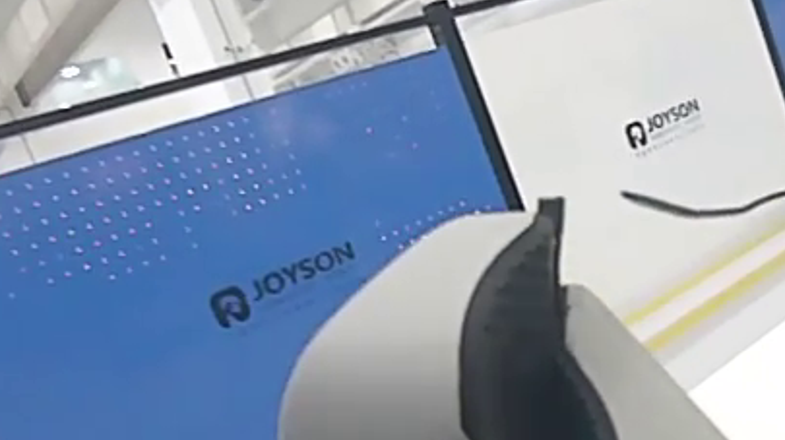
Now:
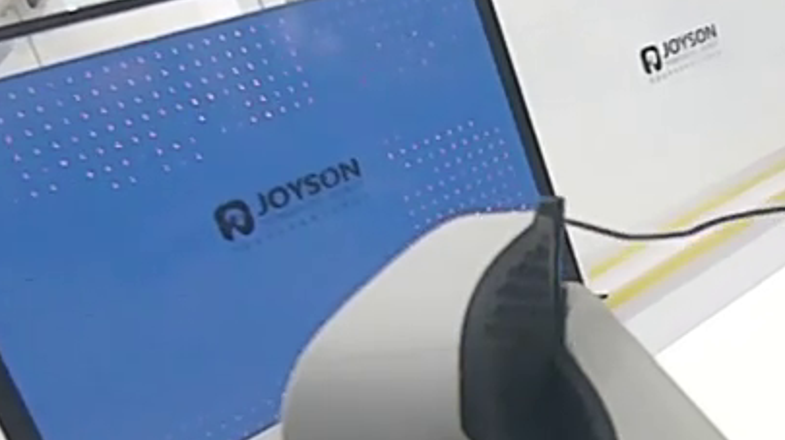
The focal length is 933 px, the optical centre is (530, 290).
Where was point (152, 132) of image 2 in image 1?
[147, 222]
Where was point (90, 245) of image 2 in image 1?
[86, 335]
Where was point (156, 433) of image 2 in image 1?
out of view
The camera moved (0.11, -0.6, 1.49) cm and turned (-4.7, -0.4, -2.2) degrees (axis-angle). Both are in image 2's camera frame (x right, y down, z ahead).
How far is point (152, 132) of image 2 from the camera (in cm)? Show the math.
Same point in image 1: (147, 222)
Lens distortion: small
With the camera's turn undone = (147, 222) rotated by (4.7, 0.4, 2.2) degrees = (155, 130)
Disparity in x = 155 - 152 = 3 px, too small to triangulate
Depth ≈ 199.8 cm
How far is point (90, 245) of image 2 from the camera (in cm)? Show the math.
Same point in image 1: (86, 335)
Lens distortion: too large to triangulate
Depth ≈ 191.3 cm
